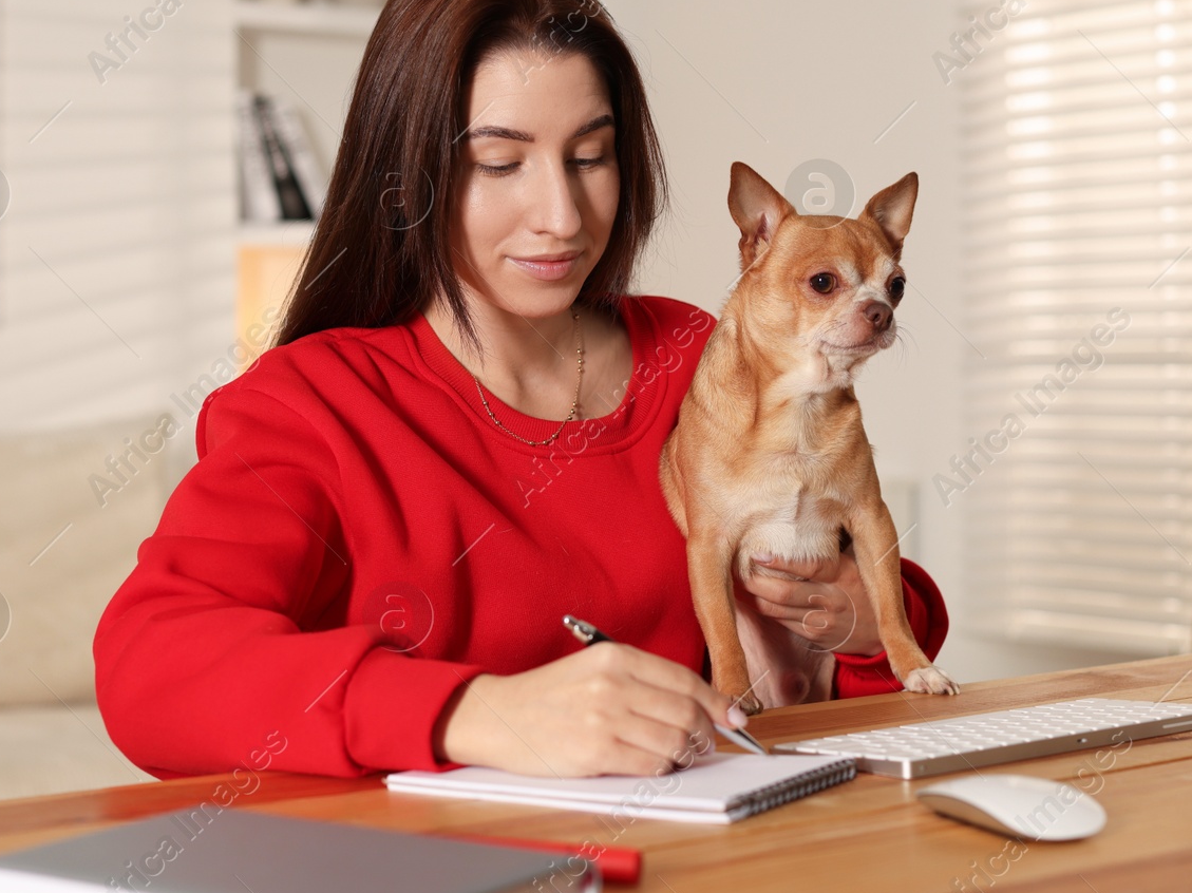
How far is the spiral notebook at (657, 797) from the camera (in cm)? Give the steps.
Opposite edges: (385, 779), (849, 779)
Real span ≈ 30.0 cm
Span in the image = 849 − 385 = 464 px
Focal length ≈ 1440 px
Depth = focal length × real span / span in the image = 1440 × 30.0 / 464 = 93.1 cm
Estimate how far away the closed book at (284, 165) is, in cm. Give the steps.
Opposite edges: (262, 94), (298, 220)
Real span ≈ 35.6 cm
Span in the image = √((298 − 262)² + (220 − 94)²) = 131 px
Depth = focal length × real span / span in the image = 1440 × 35.6 / 131 = 391.3 cm
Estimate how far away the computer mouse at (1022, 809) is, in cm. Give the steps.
Opposite edges: (917, 792), (1106, 819)
Real span ≈ 11.2 cm
Span in the image = √((1106 − 917)² + (819 − 792)²) = 191 px
Depth = focal length × real span / span in the image = 1440 × 11.2 / 191 = 84.4 cm
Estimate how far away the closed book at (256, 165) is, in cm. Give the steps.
Opposite edges: (251, 91), (259, 223)
Real span ≈ 36.1 cm
Span in the image = √((259 − 251)² + (223 − 91)²) = 132 px
Depth = focal length × real span / span in the image = 1440 × 36.1 / 132 = 393.8 cm
